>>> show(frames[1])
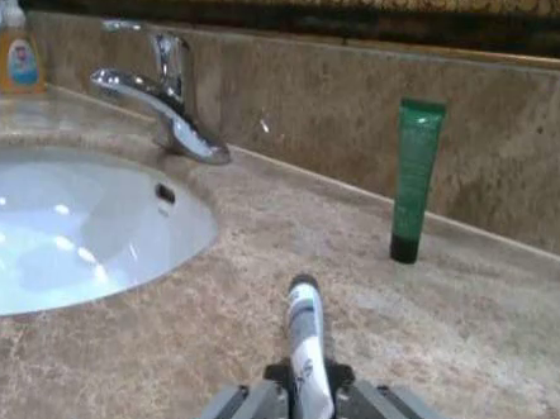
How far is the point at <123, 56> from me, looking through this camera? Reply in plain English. Close to 79.8 cm.
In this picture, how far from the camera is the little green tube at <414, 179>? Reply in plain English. 32.8 cm or so.
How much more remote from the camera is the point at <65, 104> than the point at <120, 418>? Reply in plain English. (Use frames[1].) My estimate is 64.1 cm.
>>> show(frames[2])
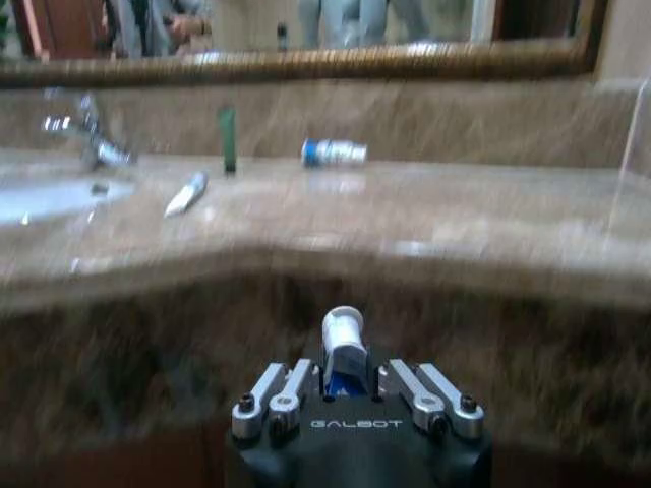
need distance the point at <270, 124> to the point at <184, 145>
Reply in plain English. Around 23.7 cm, point to point.
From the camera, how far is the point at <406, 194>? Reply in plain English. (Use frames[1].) I'd estimate 33.3 cm.
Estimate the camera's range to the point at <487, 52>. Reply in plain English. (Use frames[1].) It's roughly 39.7 cm from the lens.
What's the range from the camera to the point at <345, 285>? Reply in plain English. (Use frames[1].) It's 30.9 cm away.
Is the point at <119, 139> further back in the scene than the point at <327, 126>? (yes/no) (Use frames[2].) Yes.
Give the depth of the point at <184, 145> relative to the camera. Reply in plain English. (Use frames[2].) Around 82.9 cm.
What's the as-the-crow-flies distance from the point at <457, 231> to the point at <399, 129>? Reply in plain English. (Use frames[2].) 35.5 cm
